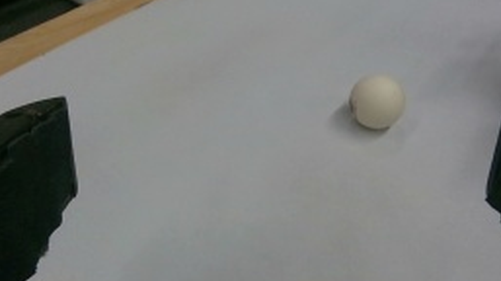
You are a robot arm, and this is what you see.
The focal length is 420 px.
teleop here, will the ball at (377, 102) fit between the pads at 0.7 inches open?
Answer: No
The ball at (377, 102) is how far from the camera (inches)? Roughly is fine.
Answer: 12
